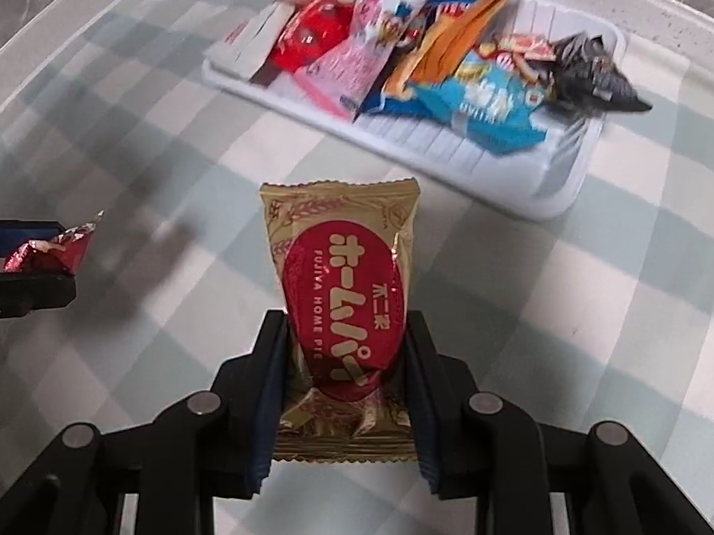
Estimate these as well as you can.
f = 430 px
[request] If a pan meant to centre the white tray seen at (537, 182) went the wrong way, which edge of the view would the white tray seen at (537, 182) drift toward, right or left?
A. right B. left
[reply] A
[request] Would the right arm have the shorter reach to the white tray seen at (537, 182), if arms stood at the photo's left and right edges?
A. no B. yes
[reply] B
